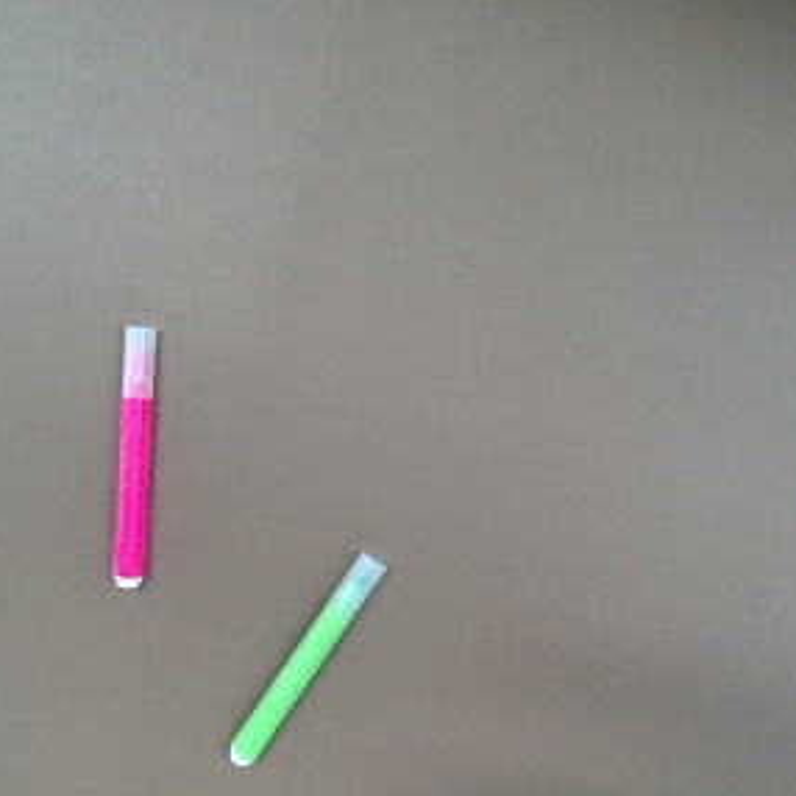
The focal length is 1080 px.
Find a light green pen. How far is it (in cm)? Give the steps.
Location: (352, 594)
Edge pixels: (235, 763), (375, 560)
Size in pixels = √((375 - 235)² + (763 - 560)²) = 247 px
True size ≈ 13.2 cm
Distance = focal length × true size / size in pixels = 1080 × 13.2 / 247 = 57.7 cm
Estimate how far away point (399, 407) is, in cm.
54.3
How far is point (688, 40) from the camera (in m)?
0.508
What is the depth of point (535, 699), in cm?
56.9
